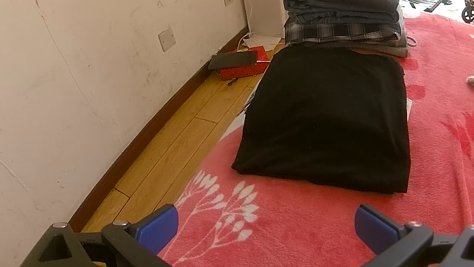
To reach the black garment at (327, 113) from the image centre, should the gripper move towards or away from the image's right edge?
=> towards
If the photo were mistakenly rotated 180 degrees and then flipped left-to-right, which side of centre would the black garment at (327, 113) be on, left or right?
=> right
